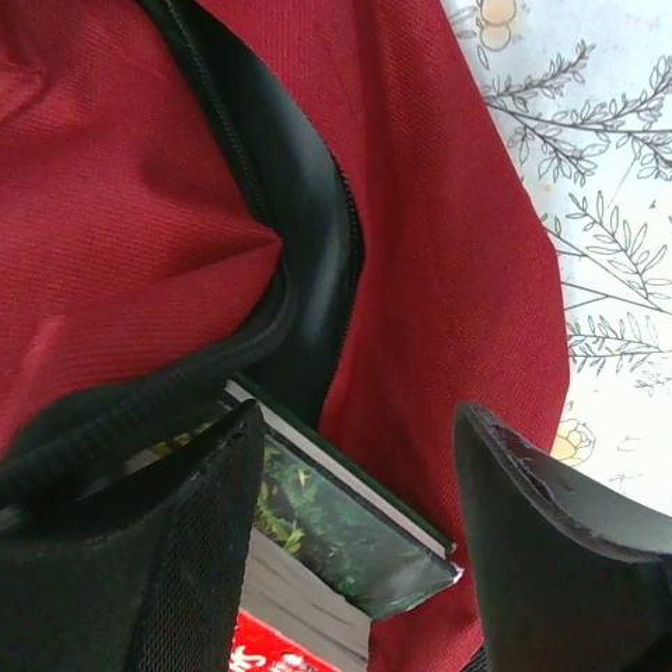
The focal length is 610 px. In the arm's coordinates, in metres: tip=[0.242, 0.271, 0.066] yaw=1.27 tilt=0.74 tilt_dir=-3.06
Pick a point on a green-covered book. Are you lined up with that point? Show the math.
Green-covered book: at (352, 525)
Where the gripper would land, going straight down: (402, 378)
Gap right in the picture: about -0.009 m
Gap up in the picture: about -0.039 m
Picture right, in the arm's axes = (cos(yaw), sin(yaw)) = (cos(1.27), sin(1.27)) = (0.296, 0.955)
Picture up, in the arm's axes = (-sin(yaw), cos(yaw)) = (-0.955, 0.296)
Move = gap right * picture right + gap up * picture up = -0.009 * (0.296, 0.955) + (-0.039) * (-0.955, 0.296) = (0.035, -0.020) m
Target = tip + move = (0.242, 0.271) + (0.035, -0.020) = (0.277, 0.251) m
Length of the move = sqrt(0.035^2 + (-0.020)^2) = 0.040 m
Lined up (within 0.02 m)? 0.040 >= 0.02, so no
